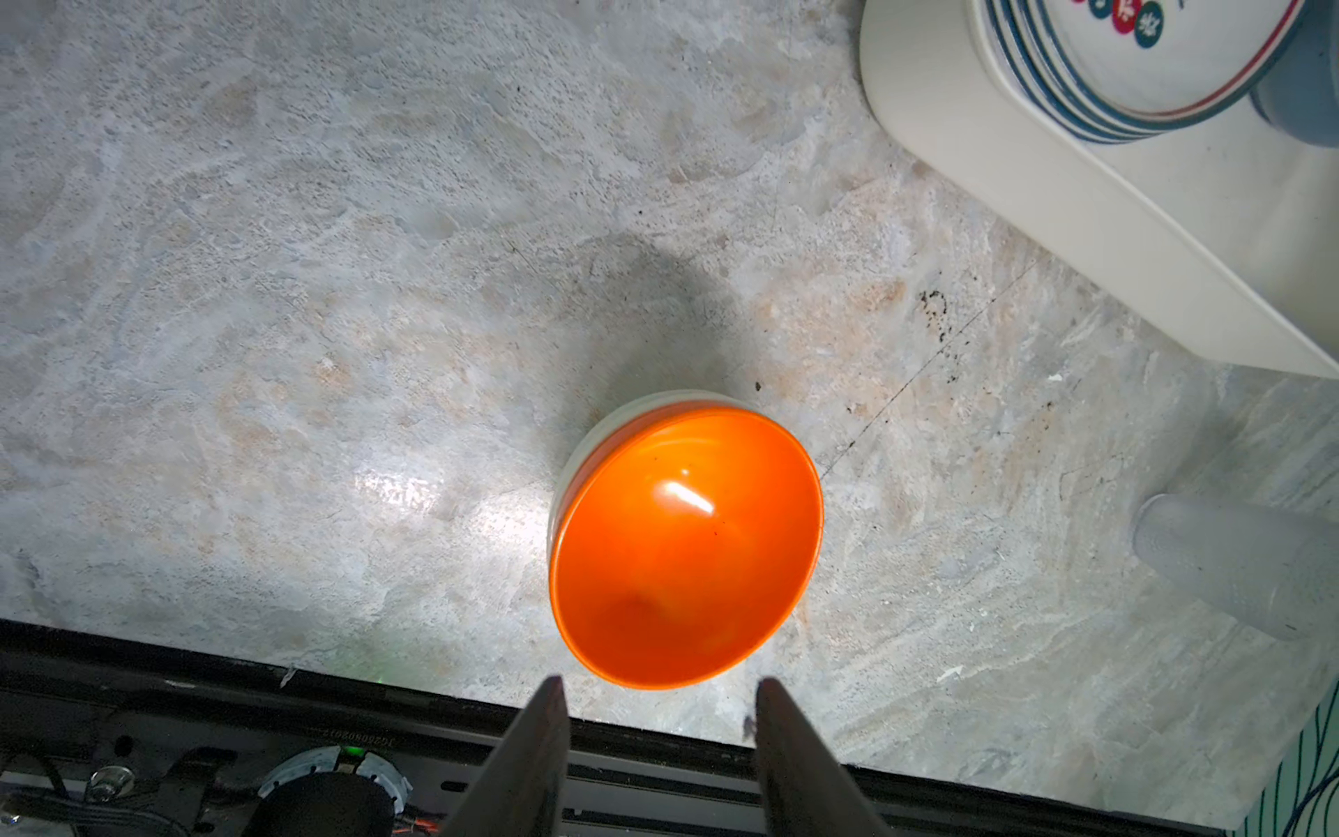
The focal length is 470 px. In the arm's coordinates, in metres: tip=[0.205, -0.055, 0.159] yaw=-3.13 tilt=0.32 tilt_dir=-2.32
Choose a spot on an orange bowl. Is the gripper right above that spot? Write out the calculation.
Orange bowl: at (685, 542)
Where the gripper would land: (602, 519)
Offset right in the picture: about 0.038 m
Offset up in the picture: about -0.019 m
Picture right, in the arm's axes = (cos(yaw), sin(yaw)) = (cos(-3.13), sin(-3.13)) = (-1.000, -0.012)
Picture up, in the arm's axes = (-sin(yaw), cos(yaw)) = (0.012, -1.000)
Move = offset right * picture right + offset up * picture up = 0.038 * (-1.000, -0.012) + (-0.019) * (0.012, -1.000) = (-0.038, 0.019) m
Goal = tip + move = (0.205, -0.055) + (-0.038, 0.019) = (0.167, -0.036) m
Length of the move = sqrt((-0.038)^2 + 0.019^2) = 0.042 m
Lined up (within 0.02 m)? 0.042 >= 0.02, so no
